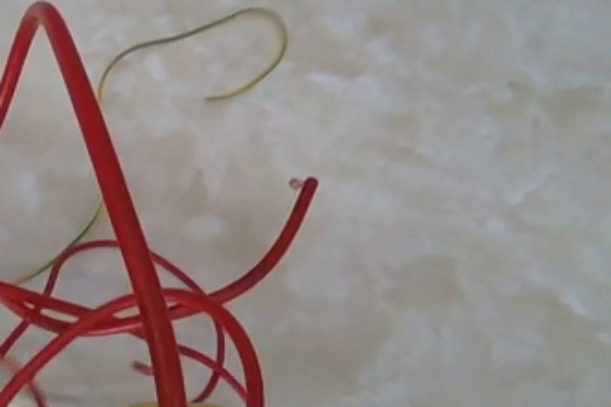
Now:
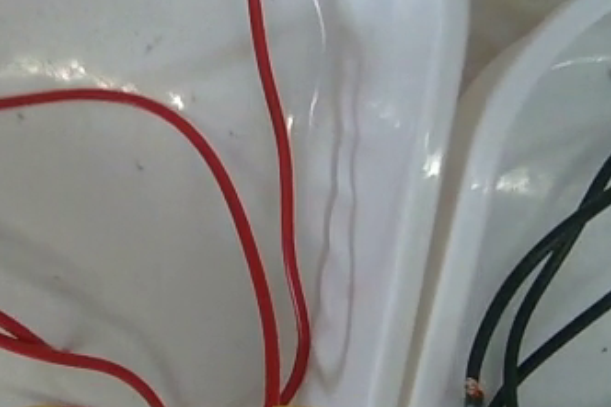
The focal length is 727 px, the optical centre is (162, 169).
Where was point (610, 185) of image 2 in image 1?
out of view
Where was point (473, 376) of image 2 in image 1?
out of view
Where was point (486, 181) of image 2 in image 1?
out of view
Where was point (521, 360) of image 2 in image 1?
out of view
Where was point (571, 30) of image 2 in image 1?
out of view
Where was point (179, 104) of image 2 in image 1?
out of view
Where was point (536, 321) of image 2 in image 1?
out of view
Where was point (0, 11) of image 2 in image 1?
out of view
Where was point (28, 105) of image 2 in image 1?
out of view
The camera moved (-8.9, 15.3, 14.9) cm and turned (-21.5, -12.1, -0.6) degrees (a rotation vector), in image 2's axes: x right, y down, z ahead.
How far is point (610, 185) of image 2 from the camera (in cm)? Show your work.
In image 1: out of view, so can't triangulate
Depth by eye ≈ 18.5 cm
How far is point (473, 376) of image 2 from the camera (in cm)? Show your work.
In image 1: out of view, so can't triangulate
Depth by eye ≈ 19.0 cm
